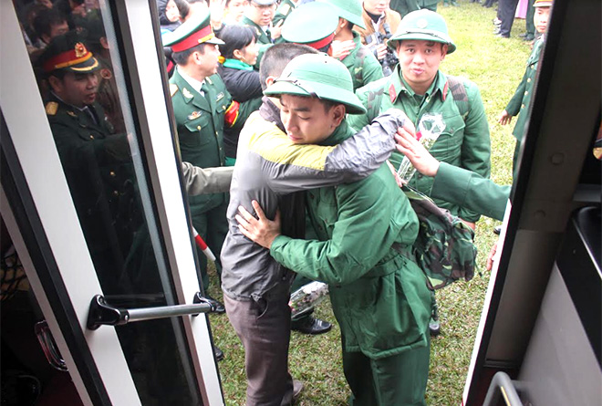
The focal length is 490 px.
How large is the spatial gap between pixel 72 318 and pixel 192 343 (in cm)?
73

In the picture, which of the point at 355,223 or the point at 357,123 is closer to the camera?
the point at 355,223

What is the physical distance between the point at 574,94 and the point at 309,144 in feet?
2.75

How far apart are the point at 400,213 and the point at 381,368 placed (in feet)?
2.30

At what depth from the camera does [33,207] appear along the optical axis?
1031mm

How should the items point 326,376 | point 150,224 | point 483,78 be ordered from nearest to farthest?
point 150,224, point 326,376, point 483,78

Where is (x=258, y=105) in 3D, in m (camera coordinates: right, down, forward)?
(-0.31, -0.72, 3.64)

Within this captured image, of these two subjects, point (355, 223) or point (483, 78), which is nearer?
point (355, 223)

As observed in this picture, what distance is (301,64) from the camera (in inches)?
66.5

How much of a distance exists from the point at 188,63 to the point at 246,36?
0.79m

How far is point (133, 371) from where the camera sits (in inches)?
60.9

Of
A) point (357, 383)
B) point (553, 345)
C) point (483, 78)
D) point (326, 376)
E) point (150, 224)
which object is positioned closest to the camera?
point (553, 345)

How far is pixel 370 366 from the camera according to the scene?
2.24m

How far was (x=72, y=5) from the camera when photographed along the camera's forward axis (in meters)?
1.20

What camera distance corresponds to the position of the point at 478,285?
367 centimetres

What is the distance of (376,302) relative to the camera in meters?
1.98

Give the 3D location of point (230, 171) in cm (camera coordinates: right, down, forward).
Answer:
(-38, -17, 267)

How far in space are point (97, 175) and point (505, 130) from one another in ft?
18.4

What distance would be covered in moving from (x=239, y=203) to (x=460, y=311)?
2100 mm

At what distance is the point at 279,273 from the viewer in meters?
2.09

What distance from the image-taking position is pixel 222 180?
2.65m

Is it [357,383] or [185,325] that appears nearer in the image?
[185,325]

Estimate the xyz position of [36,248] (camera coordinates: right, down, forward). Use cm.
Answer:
(-56, 10, 105)
